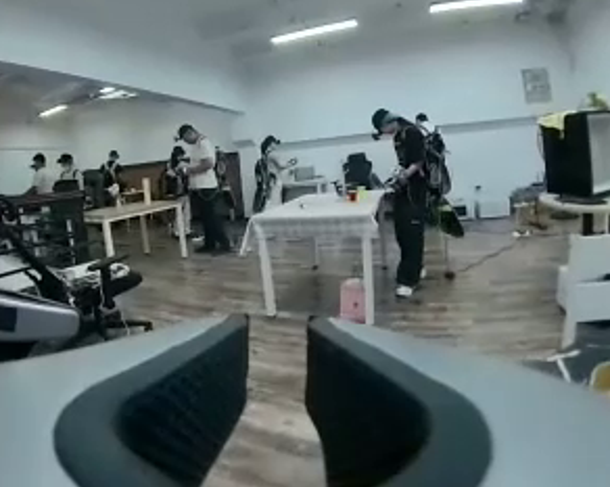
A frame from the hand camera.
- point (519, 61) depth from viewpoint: 378.1 cm
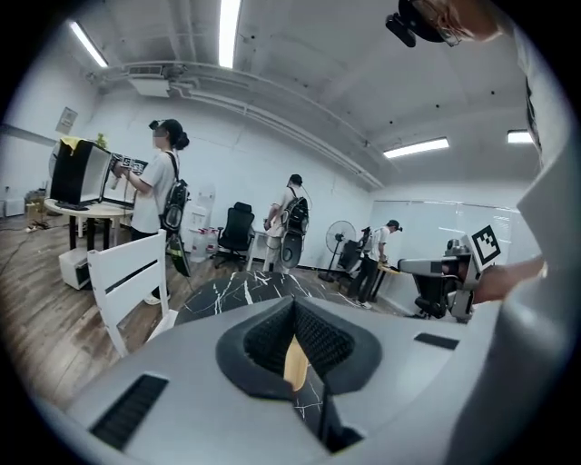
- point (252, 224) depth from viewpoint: 264.6 cm
